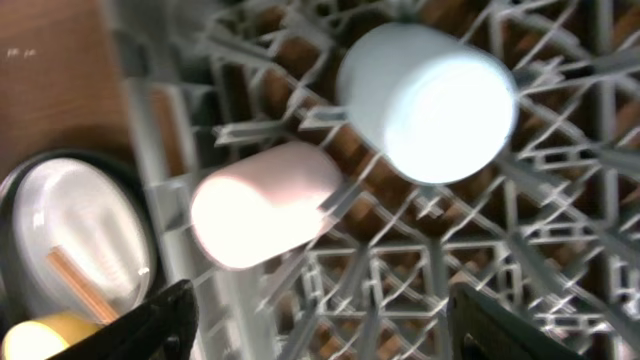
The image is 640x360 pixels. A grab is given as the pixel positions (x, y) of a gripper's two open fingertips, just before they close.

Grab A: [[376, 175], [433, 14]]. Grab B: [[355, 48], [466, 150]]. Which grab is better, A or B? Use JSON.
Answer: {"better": "A", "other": "slips"}

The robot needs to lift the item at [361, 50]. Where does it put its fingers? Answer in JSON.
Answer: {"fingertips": [[373, 172], [443, 12]]}

